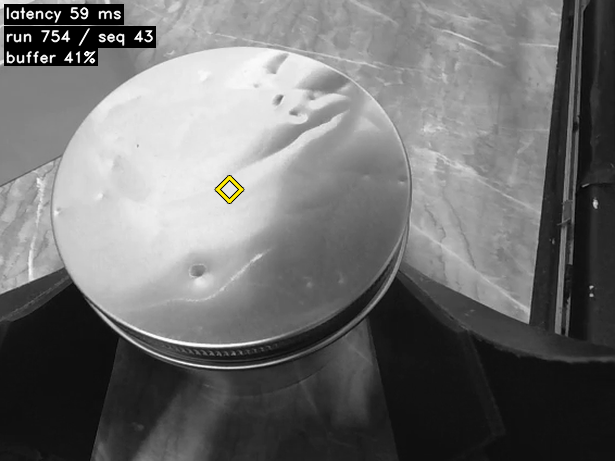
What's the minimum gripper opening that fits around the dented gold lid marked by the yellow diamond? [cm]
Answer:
Just about 7.8 cm.
